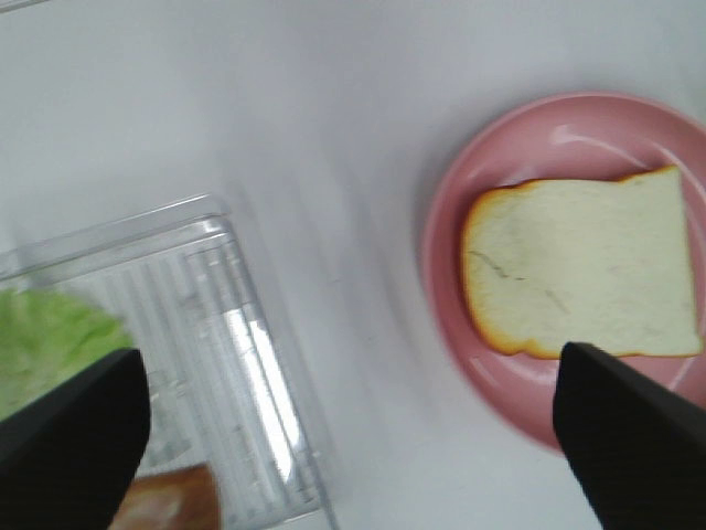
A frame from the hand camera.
The estimated depth of the spot at pixel 393,209 from the camera is 0.33m.
The depth at the spot at pixel 496,337 is 0.30m.
The camera sees the spot at pixel 577,209 at a depth of 0.31m.
In camera coordinates, the spot at pixel 578,447 has a depth of 0.11m.
